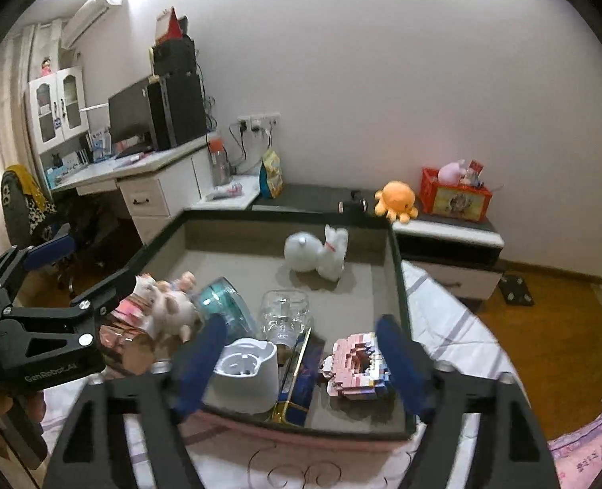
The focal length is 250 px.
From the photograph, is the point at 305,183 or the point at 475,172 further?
the point at 305,183

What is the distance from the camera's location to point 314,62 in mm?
924

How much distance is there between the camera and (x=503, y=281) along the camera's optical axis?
111.5 cm

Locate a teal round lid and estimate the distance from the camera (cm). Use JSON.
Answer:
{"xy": [225, 305], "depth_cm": 18.8}

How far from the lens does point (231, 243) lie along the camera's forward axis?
319mm

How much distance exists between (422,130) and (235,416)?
4.096 feet

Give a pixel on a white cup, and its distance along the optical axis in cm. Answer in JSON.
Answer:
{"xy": [244, 375], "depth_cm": 13.3}

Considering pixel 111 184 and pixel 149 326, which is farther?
pixel 111 184

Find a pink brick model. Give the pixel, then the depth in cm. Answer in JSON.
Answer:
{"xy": [356, 366], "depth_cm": 16.0}

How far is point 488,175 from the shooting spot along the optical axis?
984mm

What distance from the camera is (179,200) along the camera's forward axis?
101.7cm

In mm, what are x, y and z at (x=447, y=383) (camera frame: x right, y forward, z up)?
(47, 59, -44)

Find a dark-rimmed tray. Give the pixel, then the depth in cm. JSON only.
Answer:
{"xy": [396, 268], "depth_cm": 21.2}

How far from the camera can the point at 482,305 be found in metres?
1.014

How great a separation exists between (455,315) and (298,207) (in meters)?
0.925

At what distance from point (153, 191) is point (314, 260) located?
94.7 cm

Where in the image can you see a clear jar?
(283,315)

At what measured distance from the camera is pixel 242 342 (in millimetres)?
167

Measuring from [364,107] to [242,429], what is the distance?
3.981 feet

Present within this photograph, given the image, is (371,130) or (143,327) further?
(371,130)

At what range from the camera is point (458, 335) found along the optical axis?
19.2 cm

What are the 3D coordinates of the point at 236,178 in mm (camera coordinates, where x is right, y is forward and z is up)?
(-361, 1321, 372)
